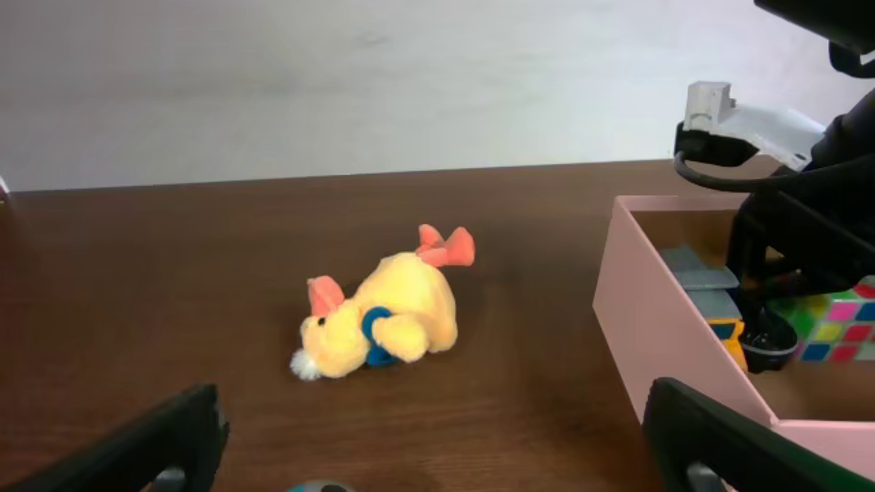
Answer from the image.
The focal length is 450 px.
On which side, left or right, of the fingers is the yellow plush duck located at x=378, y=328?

Left

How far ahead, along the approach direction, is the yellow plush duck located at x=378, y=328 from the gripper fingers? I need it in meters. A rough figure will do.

0.17 metres

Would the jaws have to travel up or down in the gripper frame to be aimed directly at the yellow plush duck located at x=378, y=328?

Down

